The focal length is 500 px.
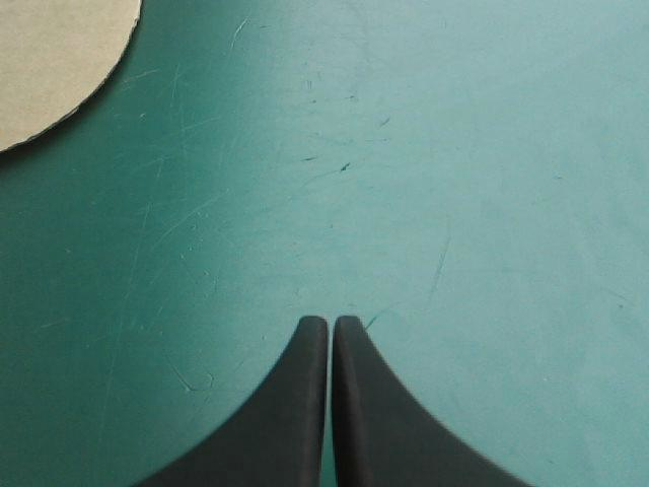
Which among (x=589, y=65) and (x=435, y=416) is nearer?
(x=435, y=416)

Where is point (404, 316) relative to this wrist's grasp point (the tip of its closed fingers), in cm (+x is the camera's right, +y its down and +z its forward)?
(3.3, 0.9, 9.2)

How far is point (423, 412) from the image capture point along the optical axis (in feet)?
0.263

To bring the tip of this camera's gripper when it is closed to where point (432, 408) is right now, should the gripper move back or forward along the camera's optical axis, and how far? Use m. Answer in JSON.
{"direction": "forward", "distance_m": 0.079}

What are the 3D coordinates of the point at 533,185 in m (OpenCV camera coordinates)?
(0.098, -0.016, 0.235)

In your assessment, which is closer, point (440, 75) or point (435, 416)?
point (435, 416)

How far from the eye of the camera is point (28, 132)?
0.824 ft

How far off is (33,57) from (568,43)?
11.09 inches

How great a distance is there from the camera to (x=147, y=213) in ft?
0.774

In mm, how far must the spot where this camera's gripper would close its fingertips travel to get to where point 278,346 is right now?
94

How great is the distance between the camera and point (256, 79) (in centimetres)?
26.2

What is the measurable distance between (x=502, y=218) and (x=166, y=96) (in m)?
0.177

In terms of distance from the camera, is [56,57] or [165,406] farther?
[56,57]

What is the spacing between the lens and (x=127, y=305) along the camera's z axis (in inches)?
8.67

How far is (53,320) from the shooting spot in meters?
0.219

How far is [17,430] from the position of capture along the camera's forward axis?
0.667 feet

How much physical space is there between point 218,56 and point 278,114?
0.162 ft

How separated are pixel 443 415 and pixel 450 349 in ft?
0.085

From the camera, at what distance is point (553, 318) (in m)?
0.212

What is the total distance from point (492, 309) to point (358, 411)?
0.496 feet

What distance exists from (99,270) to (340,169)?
11.9cm

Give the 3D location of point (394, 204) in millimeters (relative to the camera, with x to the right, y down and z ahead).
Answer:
(33, -7, 234)

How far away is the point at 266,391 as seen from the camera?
0.277 feet

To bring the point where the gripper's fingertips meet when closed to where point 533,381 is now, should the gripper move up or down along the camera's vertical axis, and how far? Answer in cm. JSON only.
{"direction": "down", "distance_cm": 3.3}

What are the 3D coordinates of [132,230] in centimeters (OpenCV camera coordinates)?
(-8.8, 0.5, 23.3)
